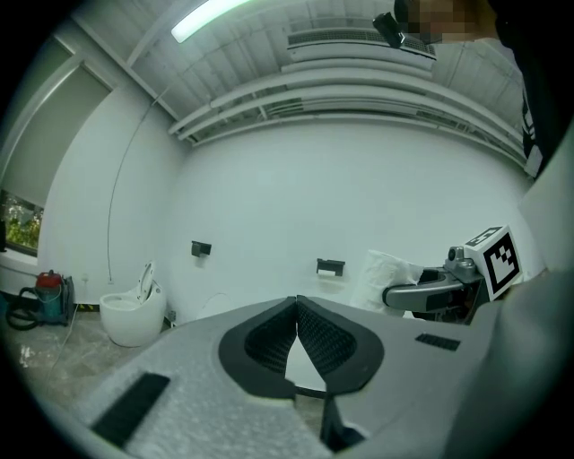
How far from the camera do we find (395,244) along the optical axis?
31.20 inches

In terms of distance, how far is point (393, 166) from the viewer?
0.93 meters

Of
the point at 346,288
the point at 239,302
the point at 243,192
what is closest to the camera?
the point at 346,288

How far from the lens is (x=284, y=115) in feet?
4.27

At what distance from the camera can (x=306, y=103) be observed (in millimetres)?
1125

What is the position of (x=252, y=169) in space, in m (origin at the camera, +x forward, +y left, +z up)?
(1.285, 0.378, 0.604)

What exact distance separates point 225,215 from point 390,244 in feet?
4.56

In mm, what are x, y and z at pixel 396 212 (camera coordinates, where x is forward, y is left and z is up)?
(843, -788, 127)

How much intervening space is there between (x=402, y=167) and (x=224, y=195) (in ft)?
5.55

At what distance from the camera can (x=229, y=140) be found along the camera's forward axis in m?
1.57

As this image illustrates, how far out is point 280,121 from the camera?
1.29m

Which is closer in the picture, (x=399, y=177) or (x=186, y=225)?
(x=399, y=177)

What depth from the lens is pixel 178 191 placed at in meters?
1.59

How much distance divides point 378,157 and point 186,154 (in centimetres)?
265.7

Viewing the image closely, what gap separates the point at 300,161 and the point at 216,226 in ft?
3.29

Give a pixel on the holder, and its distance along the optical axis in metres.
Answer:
[329,266], 0.858 metres

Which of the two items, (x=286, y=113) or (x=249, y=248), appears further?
(x=286, y=113)

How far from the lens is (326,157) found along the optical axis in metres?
1.11
